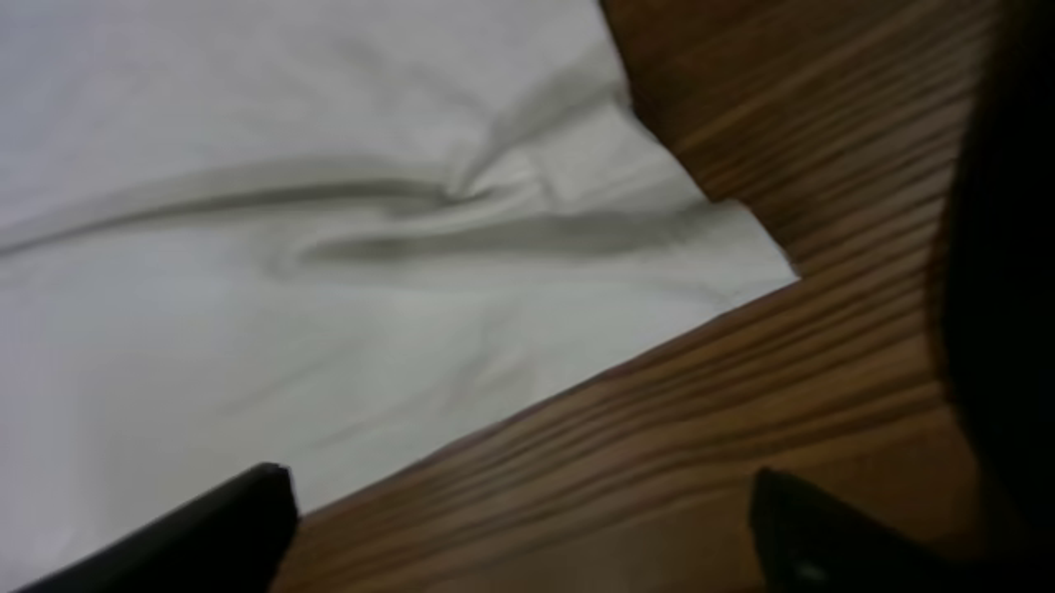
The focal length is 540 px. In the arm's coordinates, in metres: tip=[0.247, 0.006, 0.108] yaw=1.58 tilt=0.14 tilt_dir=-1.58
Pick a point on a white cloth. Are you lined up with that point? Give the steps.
White cloth: pixel (356, 228)
Going straight down, the gripper lands at: (569, 260)
Offset right in the image: about -0.083 m
Offset up in the image: about 0.009 m
Image right, in the arm's axes = (cos(yaw), sin(yaw)) = (cos(1.58), sin(1.58)) = (-0.009, 1.000)
Image up, in the arm's axes = (-sin(yaw), cos(yaw)) = (-1.000, -0.009)
Move = offset right * image right + offset up * image up = -0.083 * (-0.009, 1.000) + 0.009 * (-1.000, -0.009) = (-0.008, -0.083) m
Goal = tip + move = (0.247, 0.006) + (-0.008, -0.083) = (0.239, -0.077) m
Distance to move = sqrt((-0.008)^2 + (-0.083)^2) = 0.083 m
Lined up (within 0.02 m)? 0.083 >= 0.02, so no
